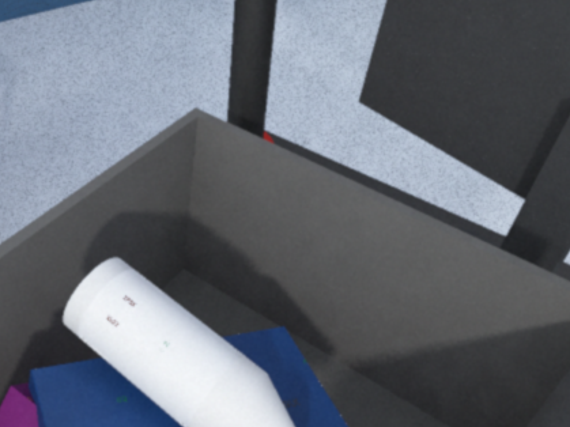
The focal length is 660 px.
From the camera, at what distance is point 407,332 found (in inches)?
25.43

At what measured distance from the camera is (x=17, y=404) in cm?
45.0

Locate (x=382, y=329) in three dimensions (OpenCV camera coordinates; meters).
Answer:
(0.092, 0.112, 0.661)

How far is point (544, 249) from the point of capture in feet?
2.344

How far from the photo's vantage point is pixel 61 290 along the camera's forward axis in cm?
55.6

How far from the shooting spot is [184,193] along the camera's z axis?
68.5cm

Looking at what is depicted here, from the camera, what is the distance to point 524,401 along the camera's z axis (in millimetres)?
619

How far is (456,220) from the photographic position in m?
0.932

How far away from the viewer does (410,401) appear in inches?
27.37

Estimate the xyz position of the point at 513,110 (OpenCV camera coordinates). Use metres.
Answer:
(0.227, -0.104, 0.703)

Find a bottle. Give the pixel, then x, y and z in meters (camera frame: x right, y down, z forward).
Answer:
(188, 370), at (-0.063, 0.102, 0.428)
